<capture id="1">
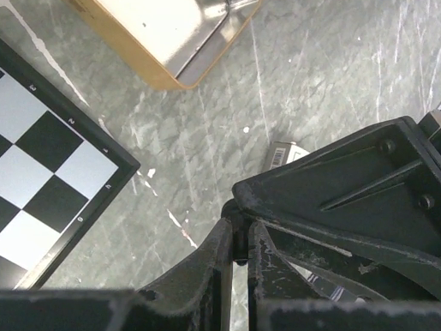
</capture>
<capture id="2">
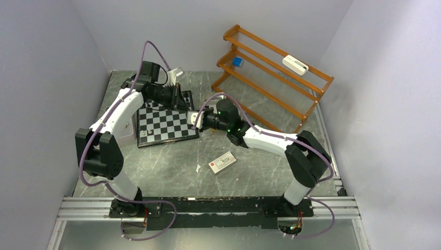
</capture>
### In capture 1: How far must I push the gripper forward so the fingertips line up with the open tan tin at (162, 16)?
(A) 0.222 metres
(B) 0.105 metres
(A) 0.222 metres

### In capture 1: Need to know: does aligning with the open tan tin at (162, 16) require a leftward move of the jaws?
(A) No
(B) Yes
(B) Yes

